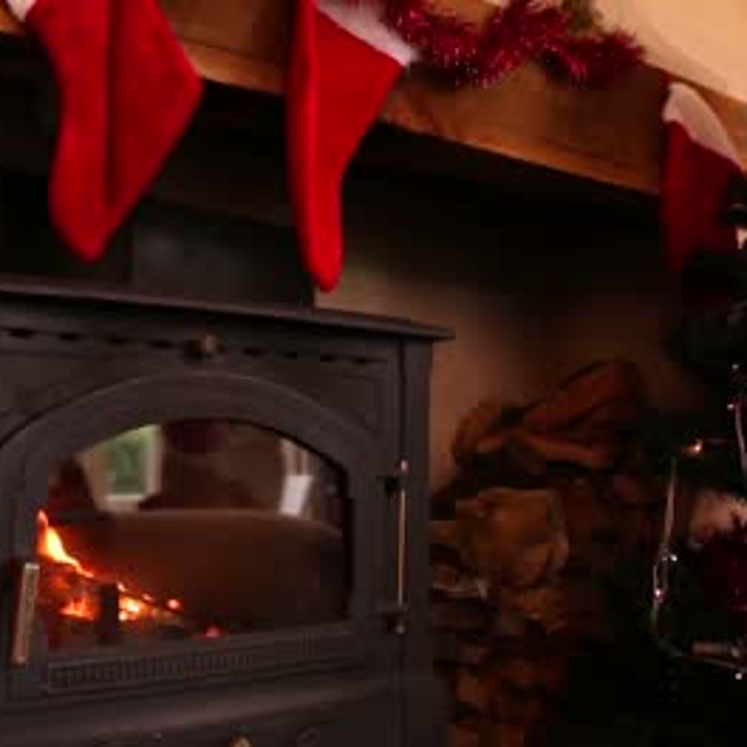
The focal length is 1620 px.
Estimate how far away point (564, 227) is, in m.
3.077
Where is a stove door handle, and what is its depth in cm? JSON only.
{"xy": [24, 612], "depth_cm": 188.7}
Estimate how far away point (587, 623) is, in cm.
268.0
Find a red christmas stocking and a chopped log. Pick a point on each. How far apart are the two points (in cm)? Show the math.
Red christmas stocking: pixel (694, 179), depth: about 260.3 cm
Chopped log: pixel (584, 394), depth: about 282.9 cm
Difference in the image plane: about 37.5 cm
Depth difference = 282.9 - 260.3 = 22.6 cm
Straight-line distance = sqrt(difference in the image plane^2 + depth difference^2) = sqrt(37.5^2 + 22.6^2) = 43.8 cm
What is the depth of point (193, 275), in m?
2.586
